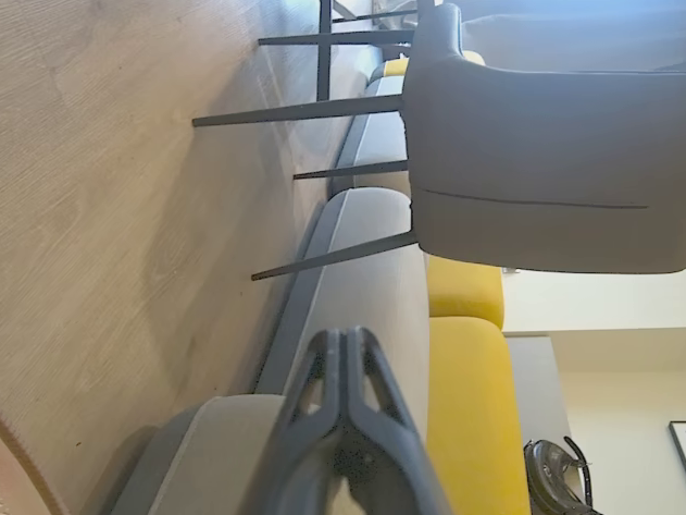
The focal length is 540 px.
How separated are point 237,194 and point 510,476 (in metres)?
1.205

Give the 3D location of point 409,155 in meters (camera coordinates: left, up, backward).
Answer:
(-0.131, 0.204, -1.060)

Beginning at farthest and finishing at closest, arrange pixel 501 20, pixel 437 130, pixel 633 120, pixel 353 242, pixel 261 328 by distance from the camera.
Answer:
pixel 501 20
pixel 353 242
pixel 261 328
pixel 437 130
pixel 633 120

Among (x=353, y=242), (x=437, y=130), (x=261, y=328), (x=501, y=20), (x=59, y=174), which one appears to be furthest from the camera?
(x=501, y=20)

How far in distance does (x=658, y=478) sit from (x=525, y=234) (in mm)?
1901

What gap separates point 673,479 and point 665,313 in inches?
31.22

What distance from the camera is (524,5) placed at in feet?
11.229

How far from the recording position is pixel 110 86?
0.820m

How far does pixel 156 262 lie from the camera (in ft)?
2.955

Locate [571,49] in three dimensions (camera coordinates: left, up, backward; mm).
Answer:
(-1522, 1391, -3526)

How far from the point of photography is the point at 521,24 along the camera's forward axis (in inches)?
136.89

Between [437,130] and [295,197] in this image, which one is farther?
[295,197]

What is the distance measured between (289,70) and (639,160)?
3.672 feet

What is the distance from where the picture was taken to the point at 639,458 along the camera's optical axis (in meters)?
2.357

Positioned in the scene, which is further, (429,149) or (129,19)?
(429,149)

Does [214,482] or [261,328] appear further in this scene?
[261,328]

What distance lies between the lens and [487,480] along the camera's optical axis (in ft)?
5.304

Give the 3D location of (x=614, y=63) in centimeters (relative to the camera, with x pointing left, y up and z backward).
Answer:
(-183.0, 130.9, -354.2)

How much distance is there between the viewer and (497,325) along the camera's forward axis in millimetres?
2329

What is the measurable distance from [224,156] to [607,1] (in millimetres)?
3241

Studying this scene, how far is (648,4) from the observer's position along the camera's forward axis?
3.342 m

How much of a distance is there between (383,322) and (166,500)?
72.2cm

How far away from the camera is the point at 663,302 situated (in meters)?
2.642
